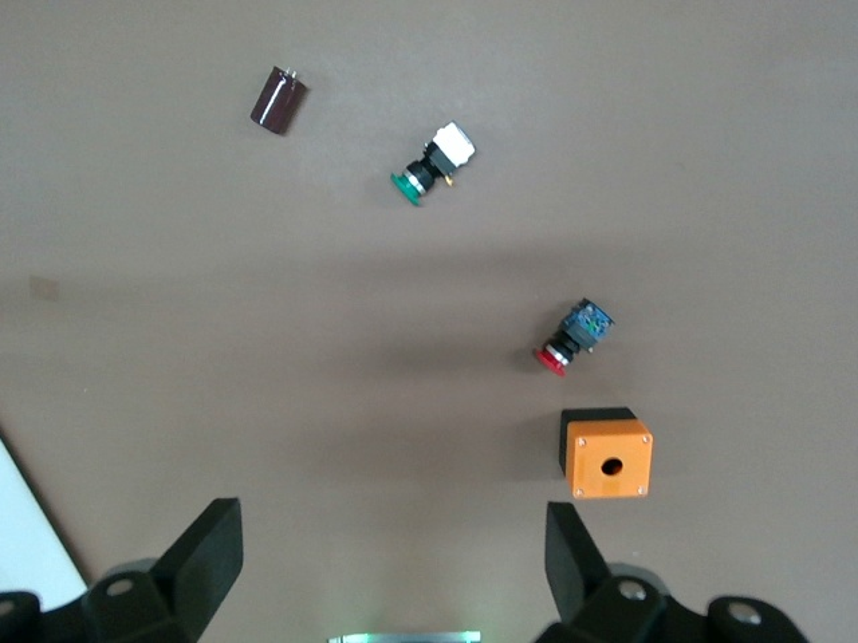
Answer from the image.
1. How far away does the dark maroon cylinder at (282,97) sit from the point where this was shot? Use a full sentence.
In camera coordinates, the dark maroon cylinder at (282,97) has a depth of 46.0 cm.
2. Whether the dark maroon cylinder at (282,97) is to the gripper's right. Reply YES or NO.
NO.
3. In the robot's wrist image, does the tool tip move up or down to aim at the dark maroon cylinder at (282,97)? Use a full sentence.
In my own camera frame, to point at the dark maroon cylinder at (282,97) I have to go up.
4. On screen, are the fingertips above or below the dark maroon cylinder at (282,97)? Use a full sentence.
In the photo, the fingertips are below the dark maroon cylinder at (282,97).
